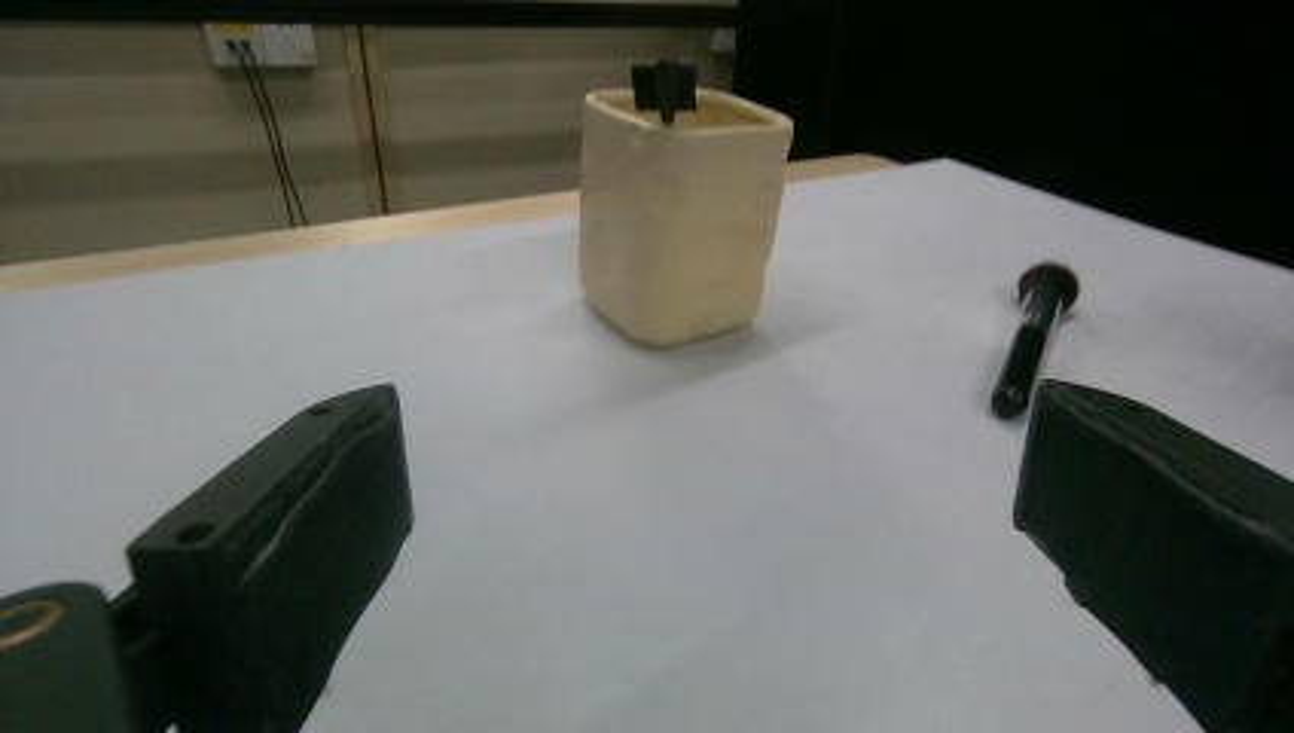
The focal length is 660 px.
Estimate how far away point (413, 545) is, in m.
0.220
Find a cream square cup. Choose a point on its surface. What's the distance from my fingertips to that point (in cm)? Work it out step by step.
Where the fingertips would meet: pixel (704, 410), depth ≈ 11.4 cm
Cream square cup: pixel (685, 178), depth ≈ 28.0 cm
Forward = object depth − fingertip depth = 28.0 − 11.4 = 16.6 cm
Right of the fingertips ≈ 0.6 cm
Down from the fingertips ≈ -8.7 cm
Straight-line distance = √(forward² + right² + down²) = √(16.6² + 0.6² + (-8.7)²) = 18.8 cm
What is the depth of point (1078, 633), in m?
0.212
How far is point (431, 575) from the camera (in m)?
0.210
